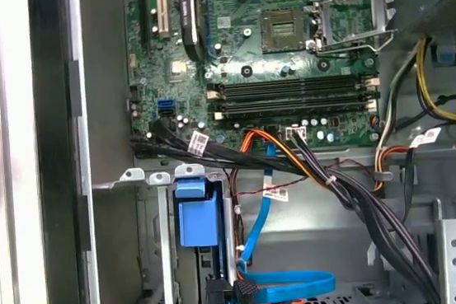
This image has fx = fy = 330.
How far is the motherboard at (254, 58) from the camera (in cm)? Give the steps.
Real size ≈ 24.4 cm
Endpoints: (129, 58), (376, 58)
Size in pixels = 376 - 129 = 247 px
Distance = focal length × real size / size in pixels = 330 × 24.4 / 247 = 32.6 cm
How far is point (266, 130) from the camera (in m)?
0.306
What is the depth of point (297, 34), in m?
0.319
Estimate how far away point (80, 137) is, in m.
0.185
